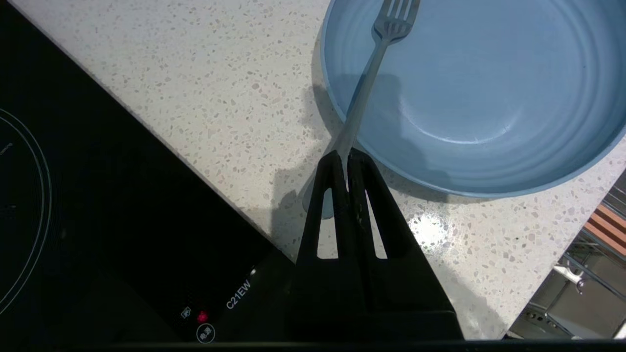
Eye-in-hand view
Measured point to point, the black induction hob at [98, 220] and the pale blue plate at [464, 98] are 25.4 centimetres apart.
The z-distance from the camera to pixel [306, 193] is 20.6 centimetres.
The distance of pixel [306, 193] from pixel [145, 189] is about 10.9 centimetres.
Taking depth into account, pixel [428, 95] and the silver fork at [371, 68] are 4.2 centimetres apart.
